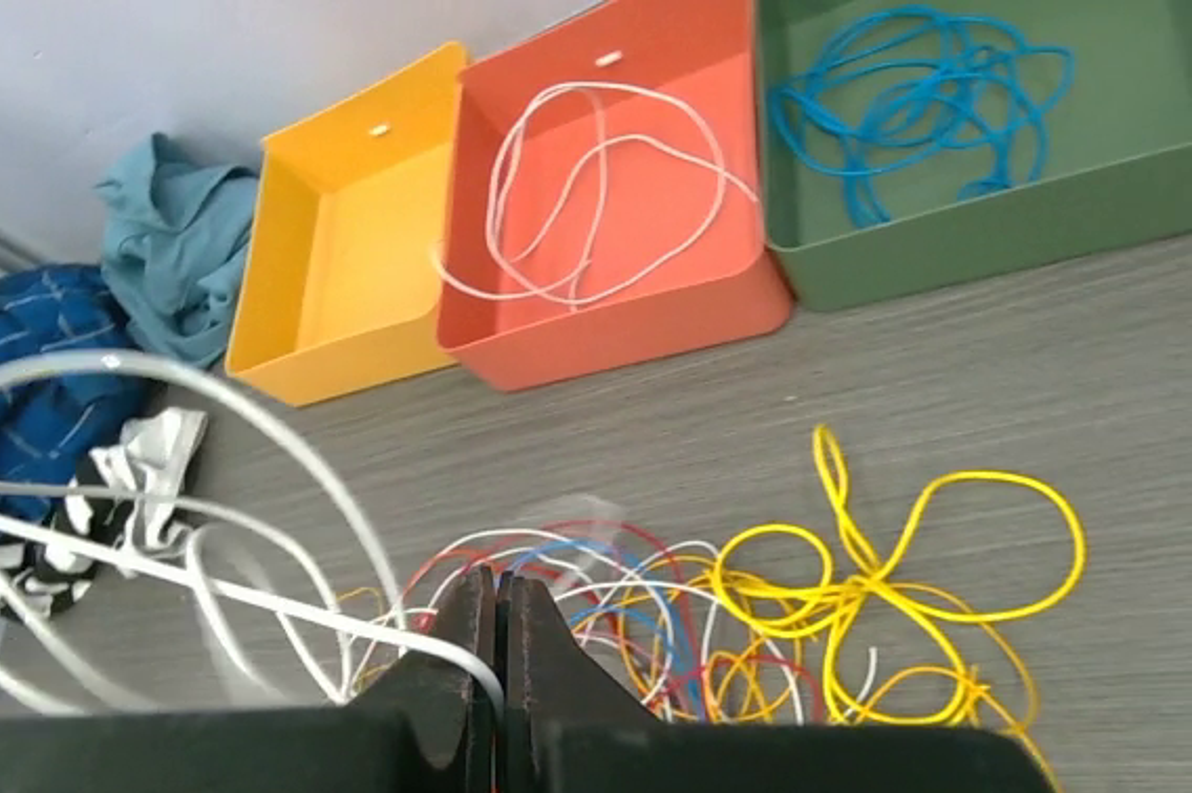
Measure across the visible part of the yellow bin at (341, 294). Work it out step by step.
Real size ≈ 20.9 cm
Opposite edges: (339, 395), (350, 99)
Size in the image = √((350 − 339)² + (395 − 99)²) = 296 px
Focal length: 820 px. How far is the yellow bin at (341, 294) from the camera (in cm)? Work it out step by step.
Depth = focal length × real size / size in the image = 820 × 20.9 / 296 = 57.9 cm
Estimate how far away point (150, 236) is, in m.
0.618
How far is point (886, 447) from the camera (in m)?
0.364
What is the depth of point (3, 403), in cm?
63.8
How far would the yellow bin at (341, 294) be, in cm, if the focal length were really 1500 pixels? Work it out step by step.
Depth = focal length × real size / size in the image = 1500 × 20.9 / 296 = 105.9 cm
